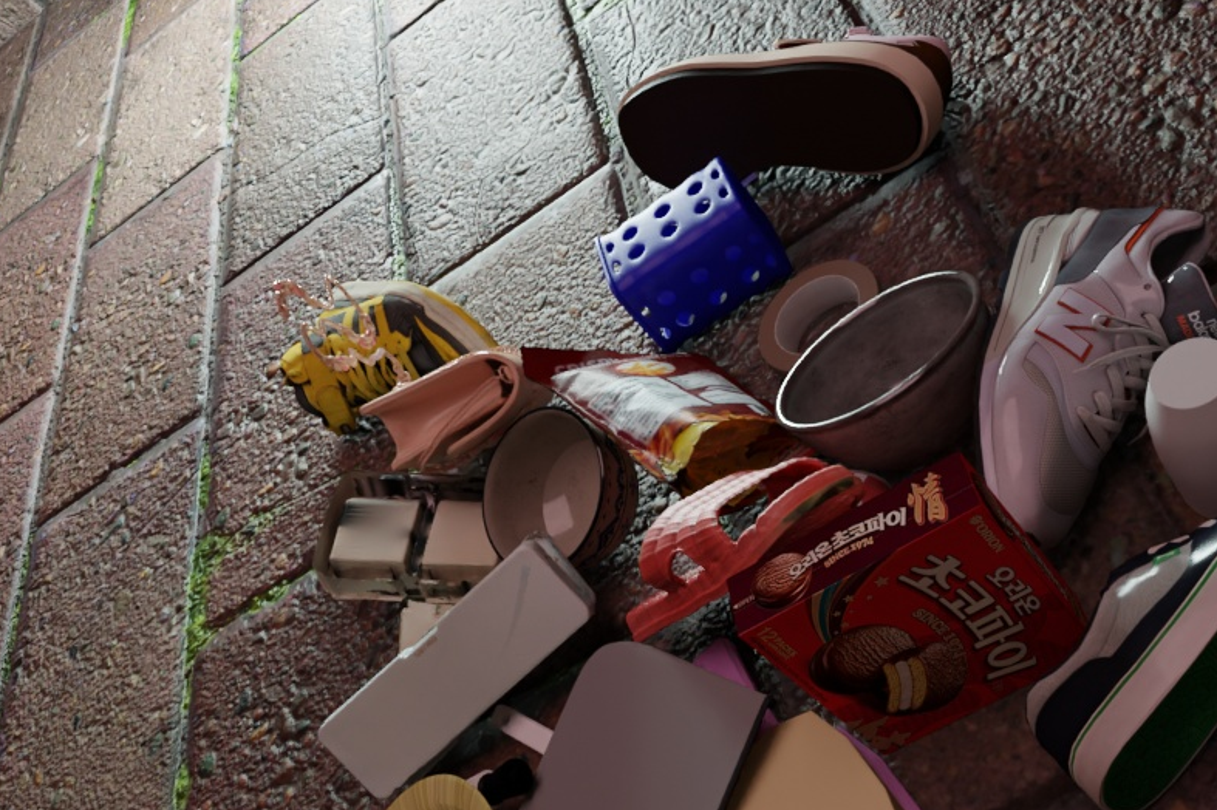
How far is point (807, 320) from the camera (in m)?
0.957
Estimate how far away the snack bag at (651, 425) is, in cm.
94.0
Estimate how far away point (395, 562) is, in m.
0.974
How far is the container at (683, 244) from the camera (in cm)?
105.2
